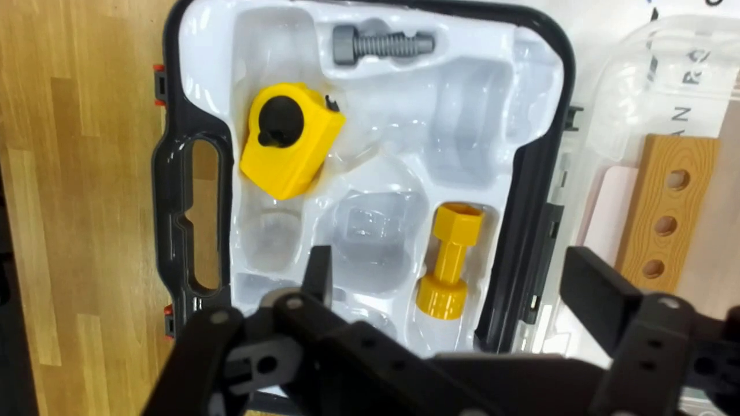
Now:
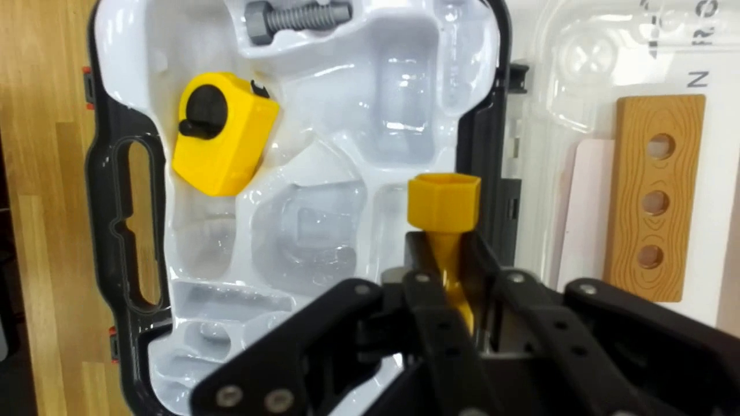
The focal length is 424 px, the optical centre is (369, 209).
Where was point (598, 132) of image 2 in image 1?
[625, 160]
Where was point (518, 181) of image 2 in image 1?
[561, 207]
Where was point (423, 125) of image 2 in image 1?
[473, 145]
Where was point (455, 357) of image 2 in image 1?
on the gripper
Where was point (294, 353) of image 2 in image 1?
on the gripper
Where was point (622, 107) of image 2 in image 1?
[651, 143]
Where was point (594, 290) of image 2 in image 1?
on the gripper
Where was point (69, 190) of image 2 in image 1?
[67, 149]
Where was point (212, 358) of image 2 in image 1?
hidden
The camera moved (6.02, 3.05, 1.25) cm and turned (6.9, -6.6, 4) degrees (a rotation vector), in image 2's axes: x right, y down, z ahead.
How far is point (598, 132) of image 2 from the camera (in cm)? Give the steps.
In image 1: (625, 160)
Lens distortion: small
Corrected for the turn = (625, 160) rotated by (-6.9, 6.6, -4) degrees = (691, 189)
Disparity in x = 691 - 598 = 93 px
Pixels from centre = 691 - 369 = 322 px
Depth = (focal length * move right - pixels from centre * move ahead) / disparity = (424 * 6.02 - 322 * 1.25) / 93 = (2552.48 - 402.5) / 93 = 2149.98 / 93 = 23.1 cm
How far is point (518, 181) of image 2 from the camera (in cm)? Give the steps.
In image 1: (561, 207)
Lens distortion: small
Corrected for the turn = (561, 207) rotated by (-6.9, 6.6, -4) degrees = (626, 244)
Disparity in x = 626 - 518 = 108 px
Pixels from centre = 626 - 369 = 257 px
Depth = (focal length * move right - pixels from centre * move ahead) / disparity = (424 * 6.02 - 257 * 1.25) / 108 = (2552.48 - 321.25) / 108 = 2231.23 / 108 = 20.7 cm
